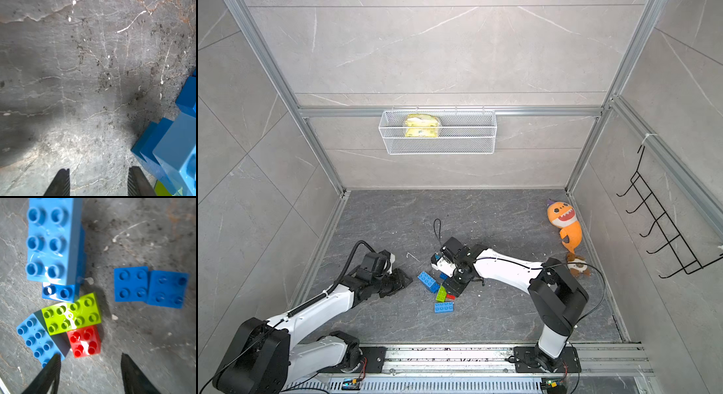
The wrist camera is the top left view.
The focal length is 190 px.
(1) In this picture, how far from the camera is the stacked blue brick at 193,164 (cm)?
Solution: 10.7 centimeters
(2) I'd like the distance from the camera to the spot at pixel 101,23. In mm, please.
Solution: 119 millimeters
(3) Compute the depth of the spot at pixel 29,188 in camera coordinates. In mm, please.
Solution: 118 millimeters
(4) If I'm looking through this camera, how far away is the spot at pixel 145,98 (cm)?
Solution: 15.9 centimeters
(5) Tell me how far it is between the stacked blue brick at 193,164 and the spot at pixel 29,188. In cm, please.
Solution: 9.6 centimeters
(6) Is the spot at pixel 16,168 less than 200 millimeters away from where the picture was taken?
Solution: yep
